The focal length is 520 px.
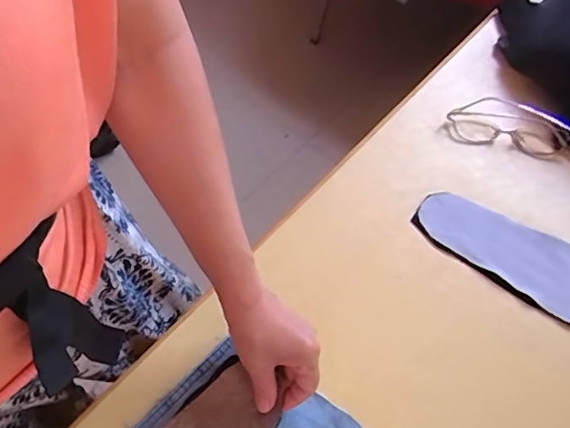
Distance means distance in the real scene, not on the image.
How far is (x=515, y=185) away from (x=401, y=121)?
134 millimetres

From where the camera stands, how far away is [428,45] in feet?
3.90

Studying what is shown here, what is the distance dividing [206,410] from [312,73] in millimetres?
1403

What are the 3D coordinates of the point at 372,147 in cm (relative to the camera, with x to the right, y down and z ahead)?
(9.0, -6.9, 58.0)

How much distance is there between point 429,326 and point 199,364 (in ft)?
0.72

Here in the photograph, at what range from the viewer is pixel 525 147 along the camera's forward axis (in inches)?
23.41

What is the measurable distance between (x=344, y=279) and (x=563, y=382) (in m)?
0.21

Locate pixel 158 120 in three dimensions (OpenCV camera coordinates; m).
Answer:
(-0.082, -0.059, 0.332)

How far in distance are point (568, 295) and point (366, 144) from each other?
0.787 ft

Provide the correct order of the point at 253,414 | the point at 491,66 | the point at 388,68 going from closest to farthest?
the point at 253,414 → the point at 491,66 → the point at 388,68

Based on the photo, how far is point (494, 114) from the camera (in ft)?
1.94

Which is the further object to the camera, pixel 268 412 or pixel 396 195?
pixel 396 195

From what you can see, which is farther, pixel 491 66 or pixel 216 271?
pixel 491 66

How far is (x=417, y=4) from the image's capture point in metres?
1.19

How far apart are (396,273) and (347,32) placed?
1028mm

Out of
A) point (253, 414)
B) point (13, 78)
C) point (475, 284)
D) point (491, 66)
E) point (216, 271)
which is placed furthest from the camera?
point (491, 66)

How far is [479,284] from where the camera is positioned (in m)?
0.52

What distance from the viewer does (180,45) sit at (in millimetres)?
313

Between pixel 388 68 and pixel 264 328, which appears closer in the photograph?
pixel 264 328

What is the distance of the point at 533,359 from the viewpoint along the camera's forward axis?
1.621 ft

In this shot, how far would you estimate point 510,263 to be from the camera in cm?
52.6

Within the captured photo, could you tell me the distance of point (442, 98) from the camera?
0.61 meters

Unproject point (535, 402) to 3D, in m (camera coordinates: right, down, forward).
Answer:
(0.216, 0.167, 0.476)
